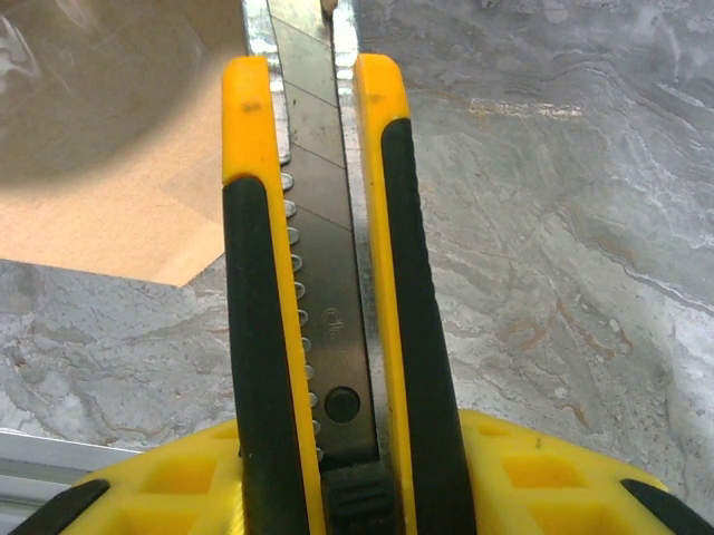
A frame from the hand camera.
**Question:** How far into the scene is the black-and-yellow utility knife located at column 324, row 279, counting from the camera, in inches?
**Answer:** 2.9 inches

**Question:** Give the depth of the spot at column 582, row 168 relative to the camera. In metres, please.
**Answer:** 0.217 metres

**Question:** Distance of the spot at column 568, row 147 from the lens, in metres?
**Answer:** 0.219 metres

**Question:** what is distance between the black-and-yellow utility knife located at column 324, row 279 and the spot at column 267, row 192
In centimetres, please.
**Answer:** 1.8 centimetres

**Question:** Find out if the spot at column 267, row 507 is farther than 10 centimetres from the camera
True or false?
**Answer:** false

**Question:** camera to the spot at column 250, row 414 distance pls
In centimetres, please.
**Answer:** 6.1 centimetres

